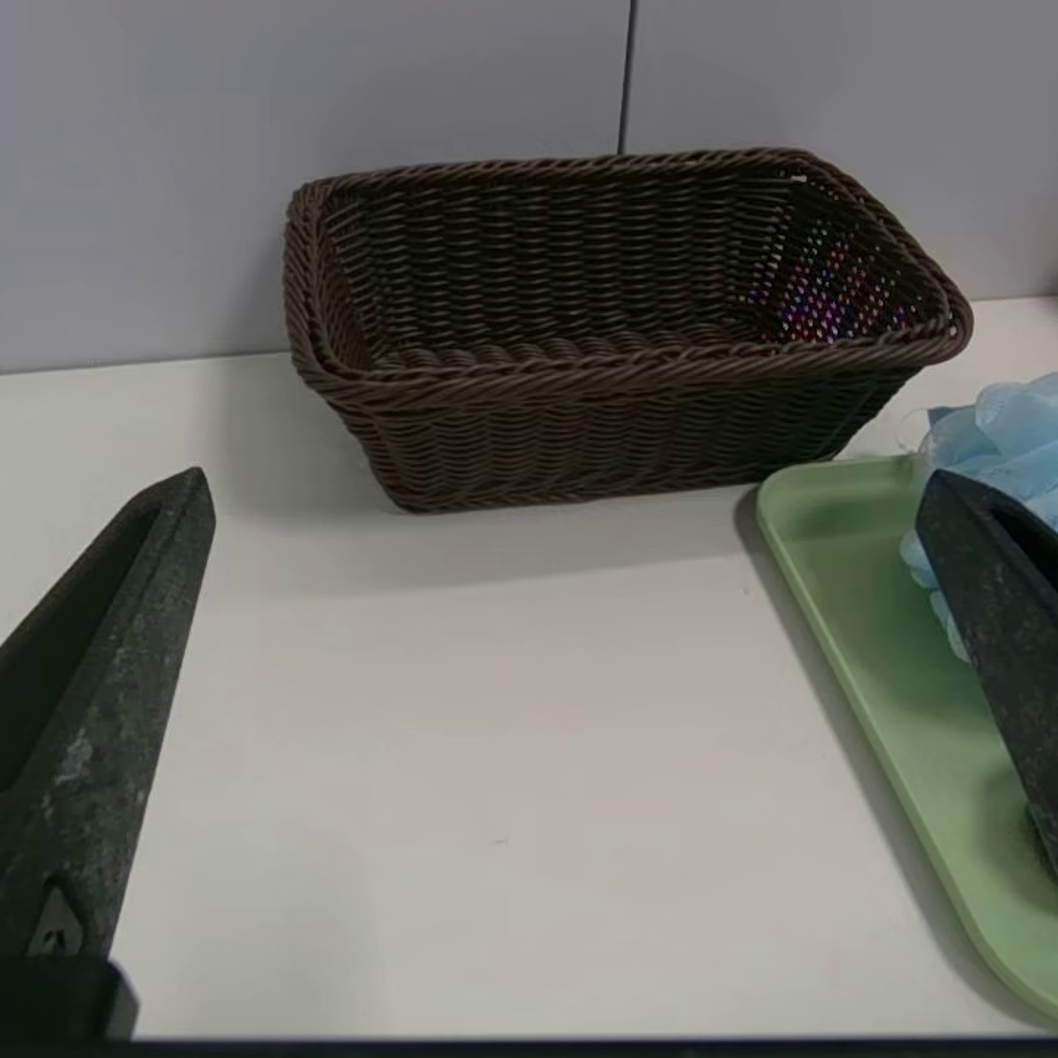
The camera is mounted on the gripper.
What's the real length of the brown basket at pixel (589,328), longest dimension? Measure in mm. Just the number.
291
